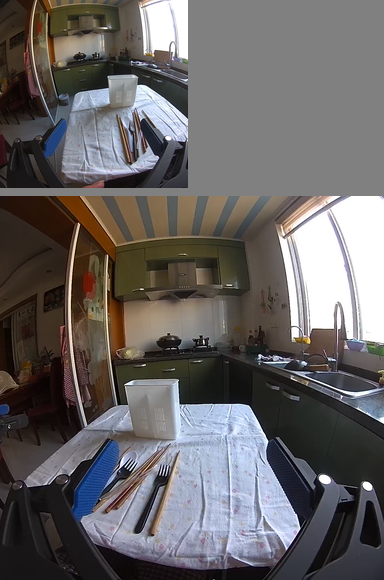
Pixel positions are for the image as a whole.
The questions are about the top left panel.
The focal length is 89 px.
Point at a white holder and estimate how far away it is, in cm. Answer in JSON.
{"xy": [123, 91], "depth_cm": 41.7}
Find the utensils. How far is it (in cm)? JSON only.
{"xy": [130, 133], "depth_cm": 30.2}
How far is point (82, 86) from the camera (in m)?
2.039
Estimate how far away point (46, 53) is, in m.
1.318
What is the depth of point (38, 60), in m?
0.950
